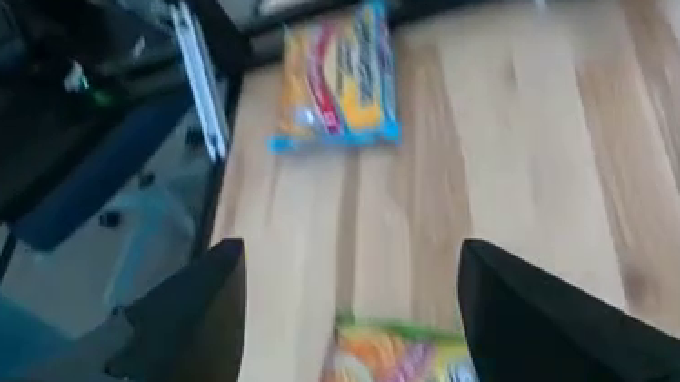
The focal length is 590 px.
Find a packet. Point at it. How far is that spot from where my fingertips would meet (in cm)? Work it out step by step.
Where the fingertips would meet: at (358, 266), depth ~ 10.9 cm
Packet: at (339, 110), depth ~ 50.8 cm
Forward = object depth - fingertip depth = 50.8 - 10.9 = 39.9 cm
Right of the fingertips ~ 2.2 cm
Down from the fingertips ~ -6.7 cm
Total distance = sqrt(forward**2 + right**2 + down**2) = sqrt(39.9**2 + 2.2**2 + (-6.7)**2) = 40.5 cm
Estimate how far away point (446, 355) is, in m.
0.346
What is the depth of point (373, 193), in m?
0.479
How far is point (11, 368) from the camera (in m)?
0.677
